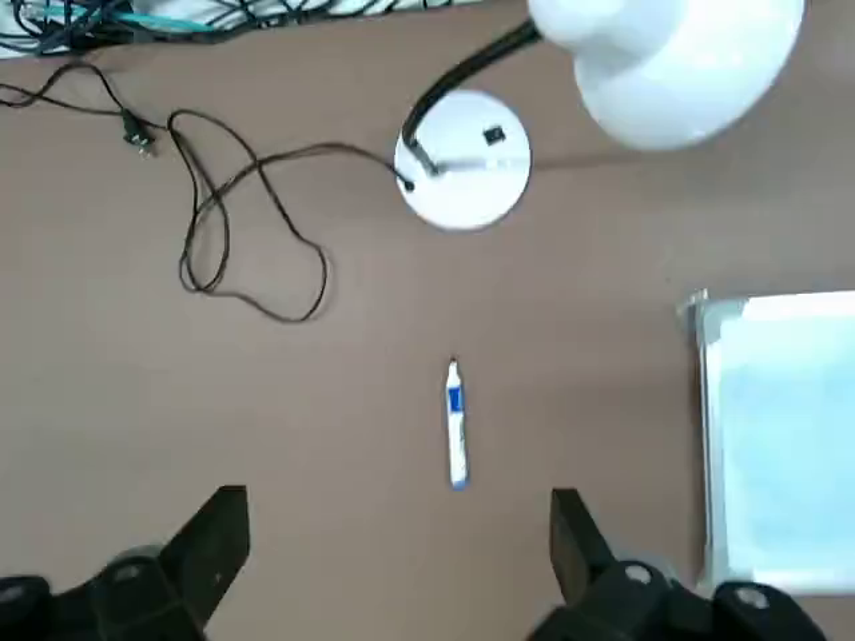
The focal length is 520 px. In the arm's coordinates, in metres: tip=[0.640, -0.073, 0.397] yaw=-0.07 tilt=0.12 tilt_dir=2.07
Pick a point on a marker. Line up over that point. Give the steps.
Marker: at (458, 468)
Where the gripper would land: (452, 366)
Gap right in the picture ≈ 0.007 m
Gap up in the picture ≈ -0.106 m
Picture right, in the arm's axes = (cos(yaw), sin(yaw)) = (cos(-0.07), sin(-0.07)) = (0.998, -0.070)
Picture up, in the arm's axes = (-sin(yaw), cos(yaw)) = (0.070, 0.998)
Move = gap right × picture right + gap up × picture up = 0.007 × (0.998, -0.070) + (-0.106) × (0.070, 0.998) = (0.000, -0.106) m
Target = tip + move = (0.640, -0.073) + (0.000, -0.106) = (0.640, -0.179) m
Distance to move = √(0.000² + (-0.106)²) = 0.106 m
Lined up already (within 0.02 m)? 0.106 ≥ 0.02, so no
